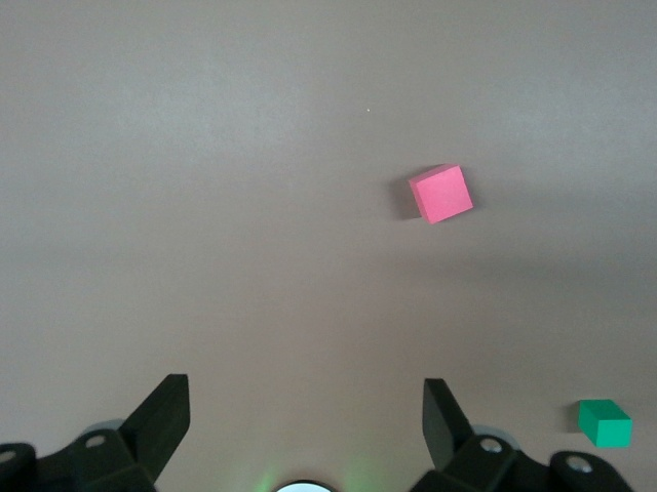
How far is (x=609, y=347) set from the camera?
2.037 feet

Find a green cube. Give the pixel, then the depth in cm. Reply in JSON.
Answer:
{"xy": [605, 422], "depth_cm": 60.1}

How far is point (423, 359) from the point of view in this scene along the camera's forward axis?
63.7 centimetres

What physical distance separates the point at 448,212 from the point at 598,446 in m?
0.449

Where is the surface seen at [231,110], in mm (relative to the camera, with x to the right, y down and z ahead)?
(-140, -196, 554)

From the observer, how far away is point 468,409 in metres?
0.657

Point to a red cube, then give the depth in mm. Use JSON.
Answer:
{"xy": [440, 194], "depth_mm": 514}

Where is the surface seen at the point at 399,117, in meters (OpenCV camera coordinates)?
(0.094, -0.184, 0.547)

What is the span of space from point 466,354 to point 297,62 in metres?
0.505

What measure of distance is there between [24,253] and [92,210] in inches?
5.49

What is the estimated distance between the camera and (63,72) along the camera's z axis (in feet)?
1.803

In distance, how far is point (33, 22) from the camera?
21.07 inches

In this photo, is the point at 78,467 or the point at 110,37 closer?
the point at 78,467

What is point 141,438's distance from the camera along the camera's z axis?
115 millimetres

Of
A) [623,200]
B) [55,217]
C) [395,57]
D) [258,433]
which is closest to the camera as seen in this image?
[395,57]

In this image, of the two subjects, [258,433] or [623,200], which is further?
[258,433]

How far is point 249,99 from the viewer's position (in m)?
0.549

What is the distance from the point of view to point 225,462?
703 millimetres

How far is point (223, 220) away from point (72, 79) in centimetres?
28.4
